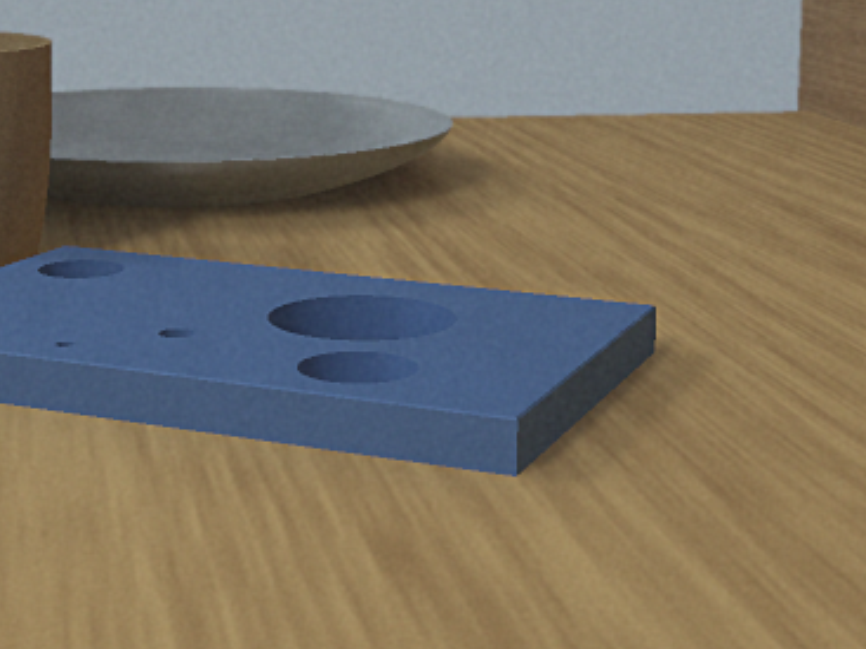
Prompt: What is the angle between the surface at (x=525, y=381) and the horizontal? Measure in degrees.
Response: 0

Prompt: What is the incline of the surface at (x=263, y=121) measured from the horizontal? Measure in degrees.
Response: 26

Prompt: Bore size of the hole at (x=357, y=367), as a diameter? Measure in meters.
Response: 0.026

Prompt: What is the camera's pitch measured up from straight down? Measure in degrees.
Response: 76

